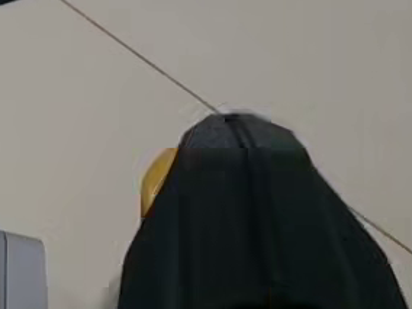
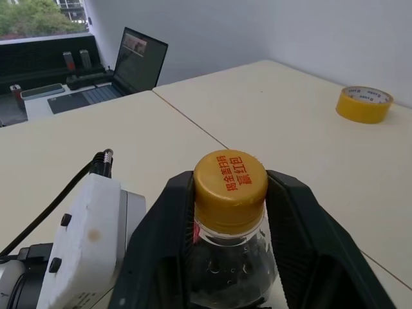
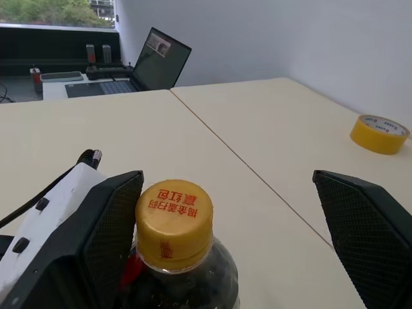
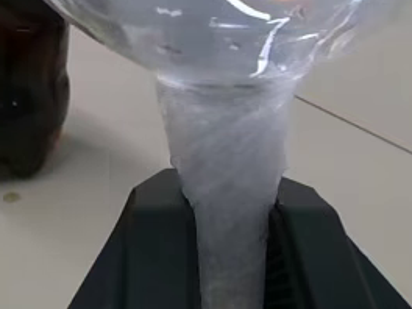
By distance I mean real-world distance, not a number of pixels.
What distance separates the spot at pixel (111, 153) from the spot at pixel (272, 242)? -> 233 mm
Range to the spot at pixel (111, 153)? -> 305 mm
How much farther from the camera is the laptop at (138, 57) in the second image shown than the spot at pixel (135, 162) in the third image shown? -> 555 mm
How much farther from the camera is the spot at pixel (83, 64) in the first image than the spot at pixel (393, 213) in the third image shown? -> 431 mm
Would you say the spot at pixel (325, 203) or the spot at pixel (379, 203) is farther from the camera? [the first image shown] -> The spot at pixel (379, 203)
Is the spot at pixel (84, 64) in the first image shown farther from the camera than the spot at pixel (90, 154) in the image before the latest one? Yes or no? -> Yes
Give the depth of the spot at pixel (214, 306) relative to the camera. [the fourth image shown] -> 82 mm
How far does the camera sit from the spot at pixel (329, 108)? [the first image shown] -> 437 mm
